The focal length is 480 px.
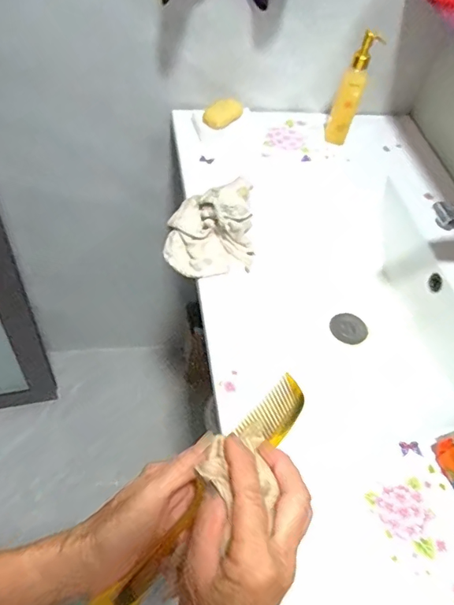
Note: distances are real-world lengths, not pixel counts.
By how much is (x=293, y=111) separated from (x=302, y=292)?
372 mm

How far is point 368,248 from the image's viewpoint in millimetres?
850

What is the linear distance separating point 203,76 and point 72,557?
30.99 inches

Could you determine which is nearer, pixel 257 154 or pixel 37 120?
pixel 257 154

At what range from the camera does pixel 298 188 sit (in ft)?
2.70

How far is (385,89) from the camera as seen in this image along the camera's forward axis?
878mm

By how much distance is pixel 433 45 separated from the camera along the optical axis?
819 mm

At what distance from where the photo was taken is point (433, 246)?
0.70m

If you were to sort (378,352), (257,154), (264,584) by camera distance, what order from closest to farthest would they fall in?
(264,584) → (378,352) → (257,154)

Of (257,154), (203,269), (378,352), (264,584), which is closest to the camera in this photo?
(264,584)

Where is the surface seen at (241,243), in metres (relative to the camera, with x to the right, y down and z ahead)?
(0.020, -0.079, 0.642)

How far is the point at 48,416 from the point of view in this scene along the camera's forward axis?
4.307 ft

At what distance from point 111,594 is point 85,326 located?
3.630ft

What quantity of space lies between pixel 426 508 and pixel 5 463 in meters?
1.14

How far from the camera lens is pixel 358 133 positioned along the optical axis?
0.85 meters

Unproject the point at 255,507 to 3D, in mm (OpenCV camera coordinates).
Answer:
(17, 124, 289)

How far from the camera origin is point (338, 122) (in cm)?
80.9

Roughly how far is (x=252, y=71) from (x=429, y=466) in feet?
2.26

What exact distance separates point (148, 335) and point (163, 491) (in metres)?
1.12

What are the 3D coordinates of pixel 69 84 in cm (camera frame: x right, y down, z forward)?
(-30.4, -42.1, 92.3)

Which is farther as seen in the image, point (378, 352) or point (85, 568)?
point (378, 352)

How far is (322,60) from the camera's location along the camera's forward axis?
33.46 inches
